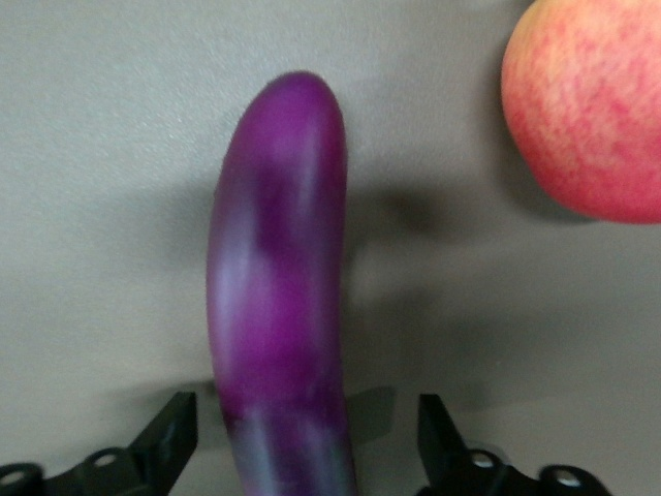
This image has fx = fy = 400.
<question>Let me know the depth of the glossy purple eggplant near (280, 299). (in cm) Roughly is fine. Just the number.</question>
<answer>11</answer>
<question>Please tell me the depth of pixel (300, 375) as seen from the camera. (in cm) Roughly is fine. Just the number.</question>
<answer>11</answer>
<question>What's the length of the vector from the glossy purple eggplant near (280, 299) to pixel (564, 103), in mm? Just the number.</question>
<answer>85</answer>
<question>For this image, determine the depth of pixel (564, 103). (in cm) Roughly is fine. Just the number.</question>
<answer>9</answer>
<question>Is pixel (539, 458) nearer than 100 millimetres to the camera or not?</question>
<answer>no</answer>
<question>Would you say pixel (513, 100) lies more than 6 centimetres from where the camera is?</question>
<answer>yes</answer>
